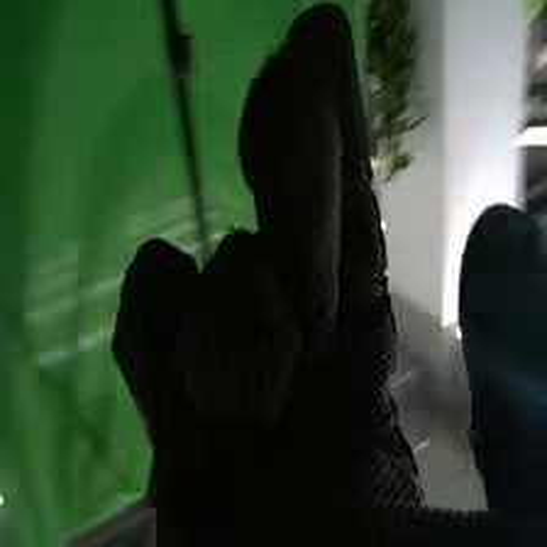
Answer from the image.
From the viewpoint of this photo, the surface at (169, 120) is 121.9 centimetres away.
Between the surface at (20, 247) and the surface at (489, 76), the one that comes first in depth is the surface at (20, 247).
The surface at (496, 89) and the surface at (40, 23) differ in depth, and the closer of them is the surface at (40, 23).
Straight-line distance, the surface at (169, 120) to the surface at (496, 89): 268.8 centimetres.
